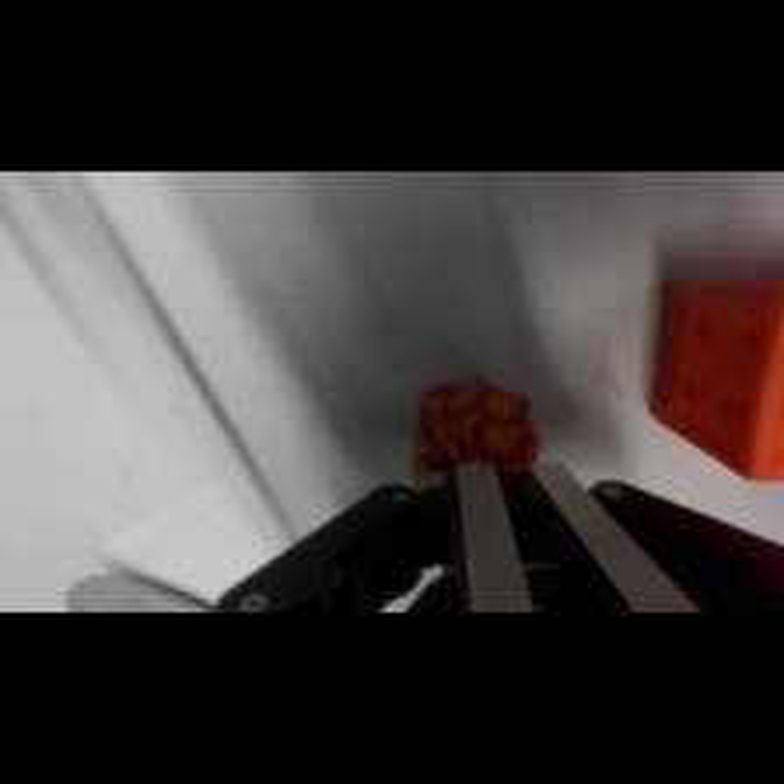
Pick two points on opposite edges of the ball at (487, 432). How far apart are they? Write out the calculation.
Physical size ≈ 4.0 cm
Edge pixels: (418, 432), (533, 432)
Size in the image = 533 - 418 = 115 px
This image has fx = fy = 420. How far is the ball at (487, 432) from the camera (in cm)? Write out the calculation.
Distance = focal length × physical size / size in the image = 420 × 4.0 / 115 = 14.6 cm
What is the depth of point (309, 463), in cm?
17.9
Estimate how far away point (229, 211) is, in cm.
15.2
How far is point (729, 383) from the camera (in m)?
0.132
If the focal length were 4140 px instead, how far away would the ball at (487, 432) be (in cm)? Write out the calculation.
Distance = focal length × physical size / size in the image = 4140 × 4.0 / 115 = 144.0 cm
